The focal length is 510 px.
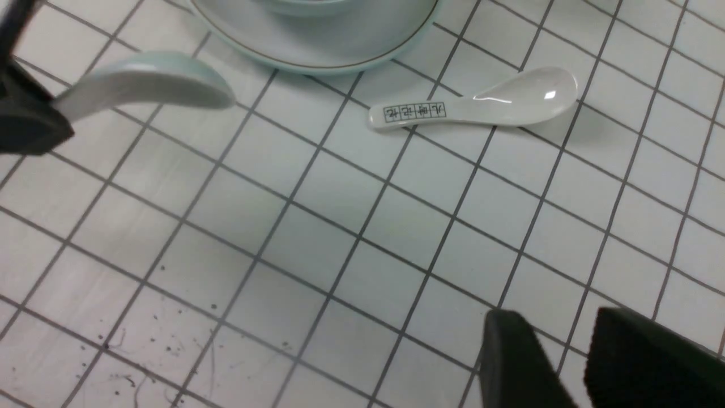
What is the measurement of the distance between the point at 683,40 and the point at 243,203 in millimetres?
349

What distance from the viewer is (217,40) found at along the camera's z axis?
331mm

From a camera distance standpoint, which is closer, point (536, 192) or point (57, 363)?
point (57, 363)

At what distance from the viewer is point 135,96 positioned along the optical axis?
0.221 meters

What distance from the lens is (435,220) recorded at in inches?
12.80

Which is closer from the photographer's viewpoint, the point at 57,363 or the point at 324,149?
the point at 57,363

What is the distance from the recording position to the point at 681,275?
0.344 meters

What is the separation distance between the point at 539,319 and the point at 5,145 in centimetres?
29.5

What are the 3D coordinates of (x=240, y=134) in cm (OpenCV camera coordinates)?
(-8.2, -4.9, 31.8)

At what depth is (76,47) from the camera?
31.4 centimetres

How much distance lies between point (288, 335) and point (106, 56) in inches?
7.98

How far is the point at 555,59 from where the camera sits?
370 mm

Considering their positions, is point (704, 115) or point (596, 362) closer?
point (596, 362)

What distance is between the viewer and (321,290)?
11.93 inches

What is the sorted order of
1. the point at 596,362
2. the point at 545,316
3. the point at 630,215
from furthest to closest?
the point at 630,215 > the point at 545,316 > the point at 596,362

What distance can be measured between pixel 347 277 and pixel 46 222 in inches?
6.72

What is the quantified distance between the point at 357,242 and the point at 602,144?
0.615 ft

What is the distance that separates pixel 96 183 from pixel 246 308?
11.3 cm

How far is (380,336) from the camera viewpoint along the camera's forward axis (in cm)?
30.2

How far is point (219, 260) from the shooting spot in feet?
0.976

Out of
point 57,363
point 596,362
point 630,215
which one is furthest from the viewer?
point 630,215

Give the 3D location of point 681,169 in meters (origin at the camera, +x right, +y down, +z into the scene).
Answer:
(0.218, -0.031, 0.364)

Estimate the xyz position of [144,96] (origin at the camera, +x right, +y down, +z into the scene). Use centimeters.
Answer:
(-9.8, -5.0, 22.2)
